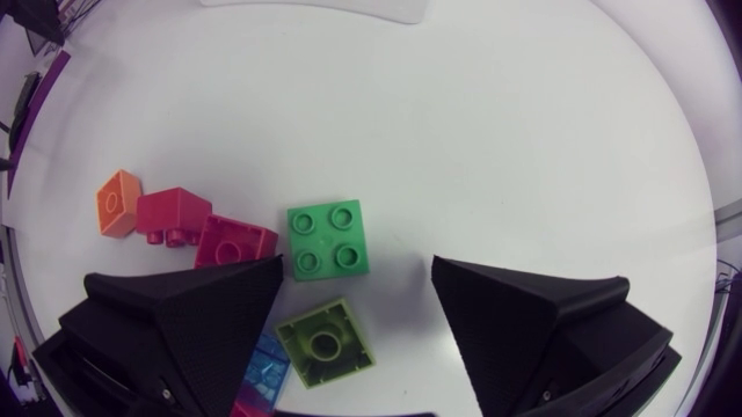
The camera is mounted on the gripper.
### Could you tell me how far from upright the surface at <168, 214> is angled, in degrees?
89 deg

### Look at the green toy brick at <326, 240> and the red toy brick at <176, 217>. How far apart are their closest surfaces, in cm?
4.6 cm

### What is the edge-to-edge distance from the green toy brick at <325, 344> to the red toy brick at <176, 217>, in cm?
5.6 cm

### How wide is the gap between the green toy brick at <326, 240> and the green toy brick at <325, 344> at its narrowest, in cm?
0.9 cm

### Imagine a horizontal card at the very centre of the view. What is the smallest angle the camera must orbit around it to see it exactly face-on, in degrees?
13 deg

